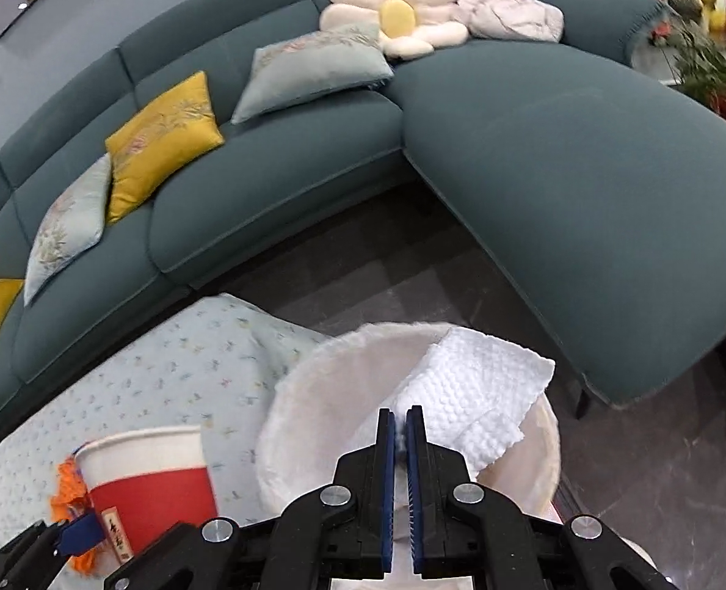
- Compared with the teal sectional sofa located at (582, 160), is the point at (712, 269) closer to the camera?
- Yes.
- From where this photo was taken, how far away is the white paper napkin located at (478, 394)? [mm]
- 132 mm.
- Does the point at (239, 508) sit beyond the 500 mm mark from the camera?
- No.
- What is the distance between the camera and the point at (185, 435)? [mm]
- 157 mm.
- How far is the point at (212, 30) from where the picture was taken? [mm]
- 1041 mm.
